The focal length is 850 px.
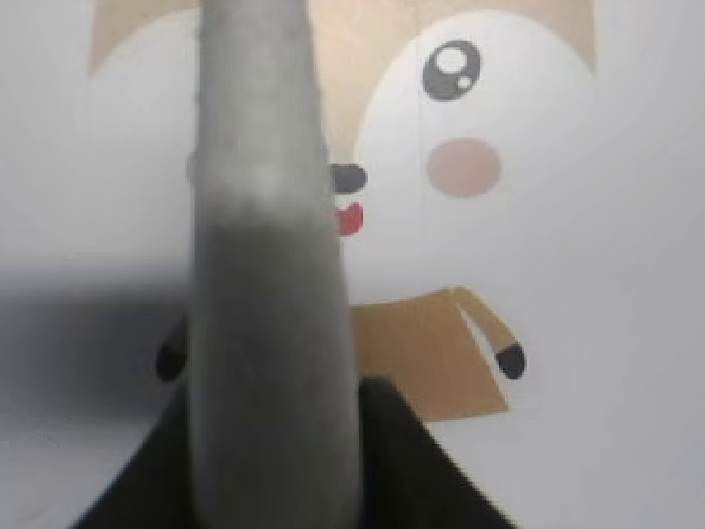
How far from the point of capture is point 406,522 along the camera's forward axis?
0.273 ft

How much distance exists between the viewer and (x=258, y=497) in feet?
0.270

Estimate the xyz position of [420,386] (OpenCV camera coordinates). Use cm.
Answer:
(1.3, 2.3, 16.2)

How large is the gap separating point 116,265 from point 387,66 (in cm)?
6.1

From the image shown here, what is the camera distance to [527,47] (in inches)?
6.02

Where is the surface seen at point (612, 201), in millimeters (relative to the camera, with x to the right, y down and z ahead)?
(47, -11, 159)

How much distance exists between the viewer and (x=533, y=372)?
0.163 metres

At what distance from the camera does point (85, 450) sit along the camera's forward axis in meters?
0.159

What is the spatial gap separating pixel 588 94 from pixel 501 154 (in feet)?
0.060

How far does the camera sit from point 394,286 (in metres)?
0.158

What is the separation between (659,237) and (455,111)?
0.045 m

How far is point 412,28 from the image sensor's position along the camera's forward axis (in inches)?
5.94

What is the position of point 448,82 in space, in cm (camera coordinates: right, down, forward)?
(1.7, -3.2, 15.3)

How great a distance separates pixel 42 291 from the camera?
0.153m

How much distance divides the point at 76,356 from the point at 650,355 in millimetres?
108

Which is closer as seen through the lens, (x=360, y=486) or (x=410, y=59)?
(x=360, y=486)

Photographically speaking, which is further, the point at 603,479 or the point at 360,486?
the point at 603,479

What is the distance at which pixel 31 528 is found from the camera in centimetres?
16.0

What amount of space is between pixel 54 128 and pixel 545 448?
10.9cm

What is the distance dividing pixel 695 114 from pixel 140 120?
99 millimetres

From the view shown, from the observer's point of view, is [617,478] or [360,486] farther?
[617,478]
